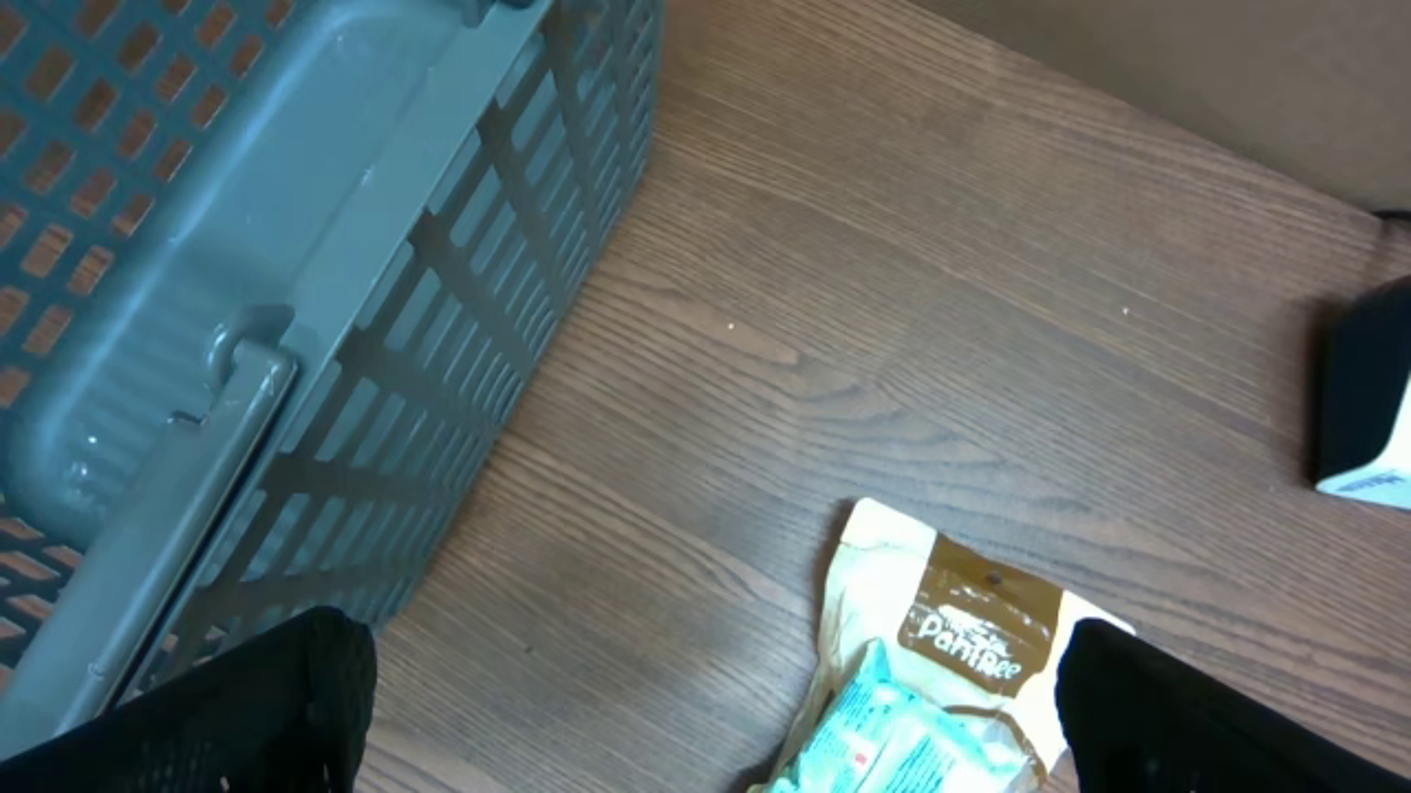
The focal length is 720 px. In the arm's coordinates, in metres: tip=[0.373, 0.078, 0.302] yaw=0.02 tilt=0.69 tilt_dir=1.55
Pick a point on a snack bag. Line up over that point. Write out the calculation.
Snack bag: pixel (929, 717)
Spot straight below the gripper: (685, 585)
Offset right in the image ~ 0.111 m
Offset up in the image ~ -0.055 m
Image right, in the arm's axes = (cos(yaw), sin(yaw)) = (cos(0.02), sin(0.02)) = (1.000, 0.020)
Image up, in the arm's axes = (-sin(yaw), cos(yaw)) = (-0.020, 1.000)
Move = offset right * image right + offset up * image up = 0.111 * (1.000, 0.020) + (-0.055) * (-0.020, 1.000) = (0.112, -0.053) m
Target = tip + move = (0.373, 0.078) + (0.112, -0.053) = (0.485, 0.025) m
Length of the move = sqrt(0.112**2 + (-0.053)**2) = 0.124 m
Lined up already (within 0.02 m)? 0.124 >= 0.02, so no
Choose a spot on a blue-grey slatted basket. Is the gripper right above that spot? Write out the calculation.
Blue-grey slatted basket: pixel (320, 179)
Spot straight below the gripper: (685, 585)
Offset right in the image ~ -0.219 m
Offset up in the image ~ 0.230 m
Image right, in the arm's axes = (cos(yaw), sin(yaw)) = (cos(0.02), sin(0.02)) = (1.000, 0.020)
Image up, in the arm's axes = (-sin(yaw), cos(yaw)) = (-0.020, 1.000)
Move = offset right * image right + offset up * image up = -0.219 * (1.000, 0.020) + 0.230 * (-0.020, 1.000) = (-0.224, 0.226) m
Target = tip + move = (0.373, 0.078) + (-0.224, 0.226) = (0.149, 0.304) m
Length of the move = sqrt((-0.224)**2 + 0.226**2) = 0.318 m
Lined up (within 0.02 m)? 0.318 >= 0.02, so no
